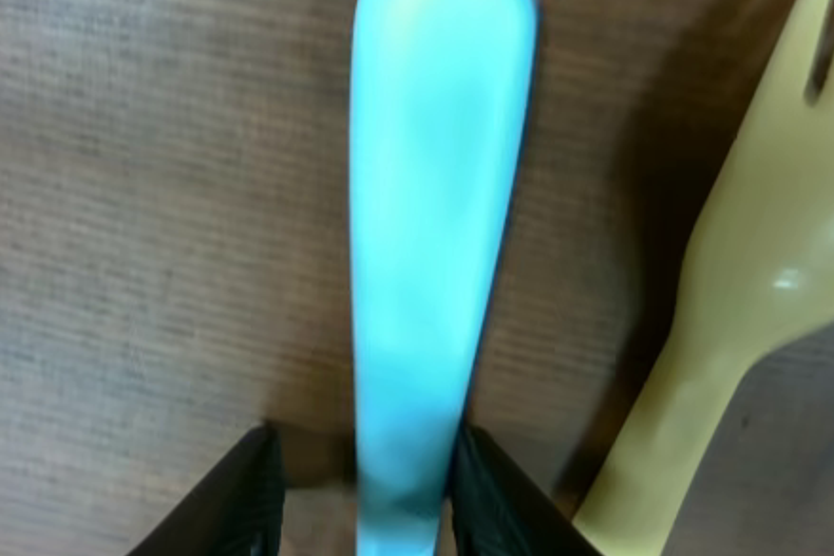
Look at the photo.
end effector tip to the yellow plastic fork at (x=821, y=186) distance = 0.071 m
